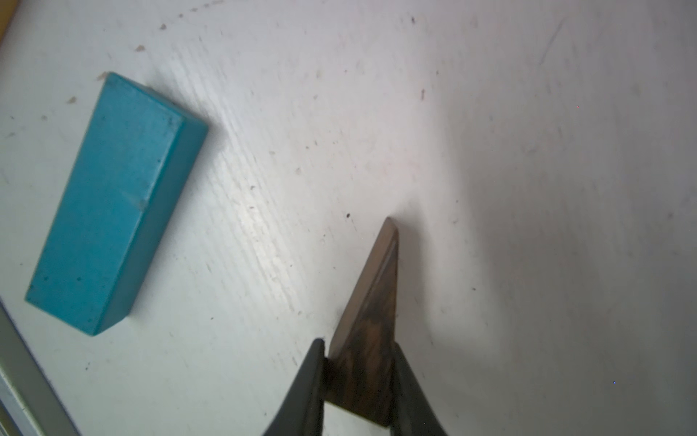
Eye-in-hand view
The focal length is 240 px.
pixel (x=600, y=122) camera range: 9.6 centimeters
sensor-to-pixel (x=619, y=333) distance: 10.8 centimeters
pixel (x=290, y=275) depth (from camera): 10.4 centimeters
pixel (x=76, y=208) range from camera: 8.9 centimeters
